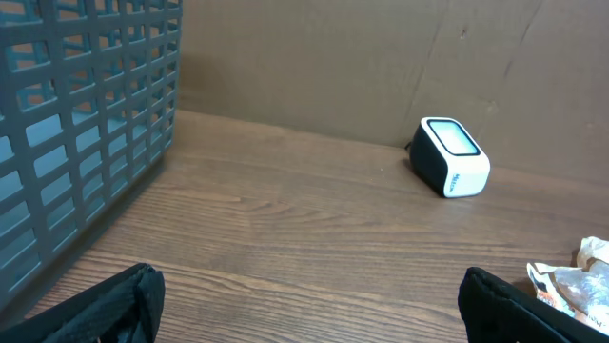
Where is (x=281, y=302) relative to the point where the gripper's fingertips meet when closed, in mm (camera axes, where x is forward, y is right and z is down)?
(184, -21, 84)

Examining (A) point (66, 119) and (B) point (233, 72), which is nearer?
(A) point (66, 119)

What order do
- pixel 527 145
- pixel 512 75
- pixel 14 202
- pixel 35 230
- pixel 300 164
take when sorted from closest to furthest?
pixel 14 202 < pixel 35 230 < pixel 300 164 < pixel 512 75 < pixel 527 145

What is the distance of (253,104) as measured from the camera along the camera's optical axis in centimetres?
62.1

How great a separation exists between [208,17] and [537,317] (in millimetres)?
612

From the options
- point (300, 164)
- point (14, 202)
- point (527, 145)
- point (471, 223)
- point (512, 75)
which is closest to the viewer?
point (14, 202)

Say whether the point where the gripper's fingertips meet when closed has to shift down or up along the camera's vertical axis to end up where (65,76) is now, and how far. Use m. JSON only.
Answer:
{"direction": "up", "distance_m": 0.096}

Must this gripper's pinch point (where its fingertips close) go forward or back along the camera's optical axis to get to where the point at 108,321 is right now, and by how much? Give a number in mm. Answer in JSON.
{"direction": "back", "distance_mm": 22}

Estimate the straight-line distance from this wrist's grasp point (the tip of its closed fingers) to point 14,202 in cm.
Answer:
19.7

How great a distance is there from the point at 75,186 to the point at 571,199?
72.4cm

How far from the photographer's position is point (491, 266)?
1.193 feet

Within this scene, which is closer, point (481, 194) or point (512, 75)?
point (481, 194)

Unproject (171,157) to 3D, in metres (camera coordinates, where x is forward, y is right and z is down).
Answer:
(0.458, -0.199, -0.022)

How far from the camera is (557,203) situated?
525 mm

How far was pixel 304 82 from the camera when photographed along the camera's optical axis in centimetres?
58.9

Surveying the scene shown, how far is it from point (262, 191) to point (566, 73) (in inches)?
22.30

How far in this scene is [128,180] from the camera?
316 mm

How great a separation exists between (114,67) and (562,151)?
0.76 metres

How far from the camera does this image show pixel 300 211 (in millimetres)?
396

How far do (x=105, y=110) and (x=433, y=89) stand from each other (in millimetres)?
525

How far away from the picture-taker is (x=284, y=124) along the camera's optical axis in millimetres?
635

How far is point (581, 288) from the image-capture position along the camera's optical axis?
312mm

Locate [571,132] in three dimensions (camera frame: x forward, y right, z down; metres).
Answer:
(0.589, 0.512, -0.077)

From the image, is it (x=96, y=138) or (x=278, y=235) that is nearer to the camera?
(x=96, y=138)

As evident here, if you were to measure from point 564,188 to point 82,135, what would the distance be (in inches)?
29.77

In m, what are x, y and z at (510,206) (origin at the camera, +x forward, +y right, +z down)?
(0.494, 0.330, 0.054)

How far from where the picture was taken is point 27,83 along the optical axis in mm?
172
